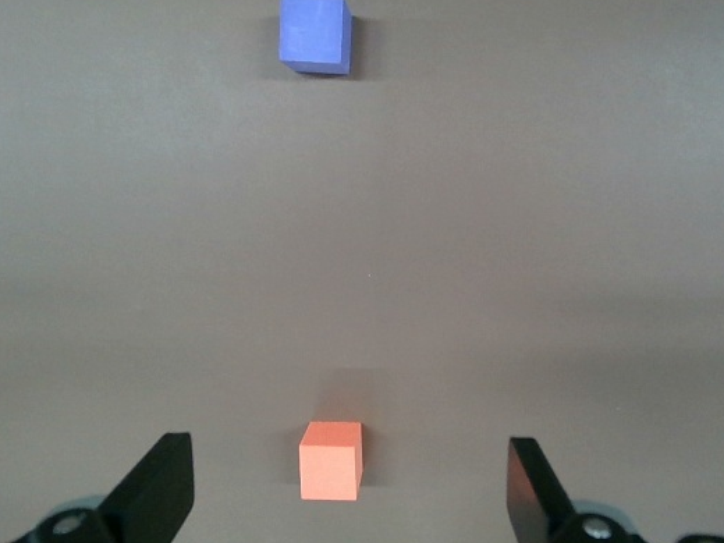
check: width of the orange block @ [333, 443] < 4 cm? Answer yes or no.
no
